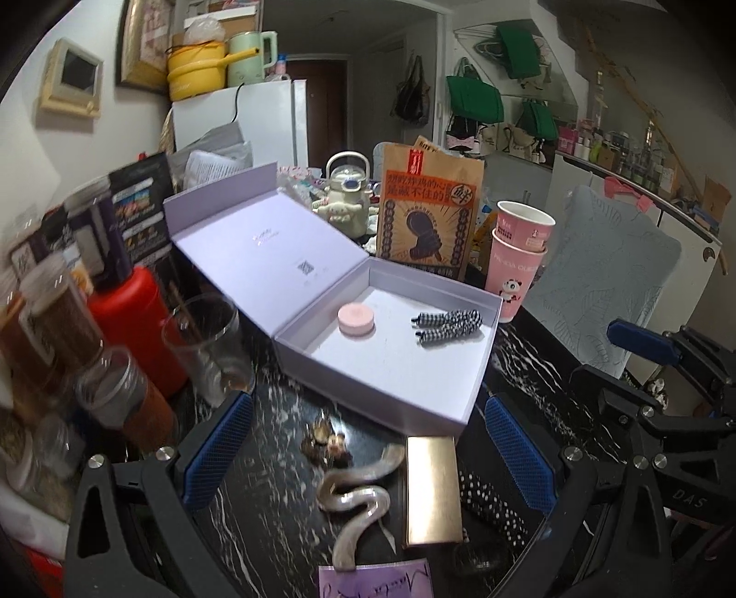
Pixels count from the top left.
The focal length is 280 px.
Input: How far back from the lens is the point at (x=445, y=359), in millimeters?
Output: 355
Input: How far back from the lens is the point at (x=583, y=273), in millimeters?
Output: 698
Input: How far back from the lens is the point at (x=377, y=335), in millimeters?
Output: 391
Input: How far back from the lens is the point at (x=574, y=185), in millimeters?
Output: 1208
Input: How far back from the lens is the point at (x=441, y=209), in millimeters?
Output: 397
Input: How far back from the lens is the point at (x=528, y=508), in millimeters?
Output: 196
